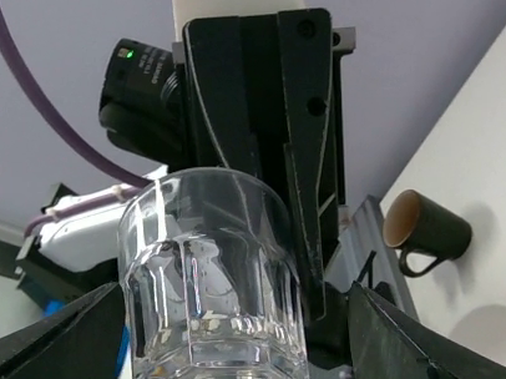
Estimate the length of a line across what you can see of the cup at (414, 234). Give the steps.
True size ~ 8.8 cm
Opposite edges: (385, 217), (453, 258)
Size in pixels = sqrt((453 - 385)**2 + (258 - 217)**2) = 79 px
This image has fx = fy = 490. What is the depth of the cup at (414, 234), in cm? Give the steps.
Depth = focal length * true size / size in pixels = 490 * 8.8 / 79 = 54.6 cm
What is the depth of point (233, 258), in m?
0.137
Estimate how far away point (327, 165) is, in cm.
20.7
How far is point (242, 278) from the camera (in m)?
0.135
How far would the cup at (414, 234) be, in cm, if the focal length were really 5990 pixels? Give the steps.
Depth = focal length * true size / size in pixels = 5990 * 8.8 / 79 = 667.2 cm
